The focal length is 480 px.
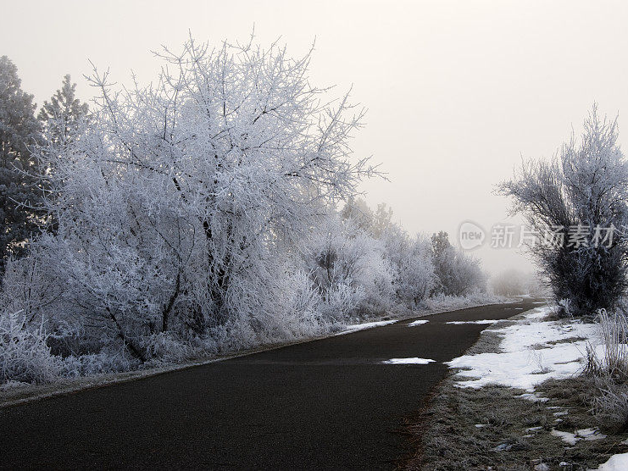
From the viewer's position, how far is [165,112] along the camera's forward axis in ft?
38.9

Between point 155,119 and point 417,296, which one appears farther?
point 417,296

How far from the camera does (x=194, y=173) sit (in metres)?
12.6

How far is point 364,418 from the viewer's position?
539 centimetres

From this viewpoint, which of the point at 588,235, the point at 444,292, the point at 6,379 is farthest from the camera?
the point at 444,292

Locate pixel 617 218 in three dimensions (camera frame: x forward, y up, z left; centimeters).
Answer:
(1753, 59, -1092)

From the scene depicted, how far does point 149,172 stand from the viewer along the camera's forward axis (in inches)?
496

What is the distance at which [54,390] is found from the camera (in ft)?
23.7

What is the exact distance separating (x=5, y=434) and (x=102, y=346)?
7519mm

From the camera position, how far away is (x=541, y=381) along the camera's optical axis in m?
7.25

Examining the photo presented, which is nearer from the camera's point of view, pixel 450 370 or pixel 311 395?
pixel 311 395

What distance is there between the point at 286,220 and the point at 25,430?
9145 mm

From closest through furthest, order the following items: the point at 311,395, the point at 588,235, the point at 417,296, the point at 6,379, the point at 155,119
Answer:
the point at 311,395, the point at 6,379, the point at 155,119, the point at 588,235, the point at 417,296

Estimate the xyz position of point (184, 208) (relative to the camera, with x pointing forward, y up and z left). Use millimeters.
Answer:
(11808, 654, 3178)

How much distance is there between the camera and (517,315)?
2429cm

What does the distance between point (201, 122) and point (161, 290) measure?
4.52 meters

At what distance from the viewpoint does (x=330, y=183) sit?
13.8 m

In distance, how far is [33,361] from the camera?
8.66 metres

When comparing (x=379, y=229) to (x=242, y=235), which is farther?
(x=379, y=229)

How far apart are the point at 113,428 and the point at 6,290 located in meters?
10.6

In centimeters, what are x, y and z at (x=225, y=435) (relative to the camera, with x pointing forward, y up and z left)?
(469, -195, 87)

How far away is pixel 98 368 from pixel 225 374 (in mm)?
3763

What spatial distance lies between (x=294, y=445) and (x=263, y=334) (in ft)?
32.3
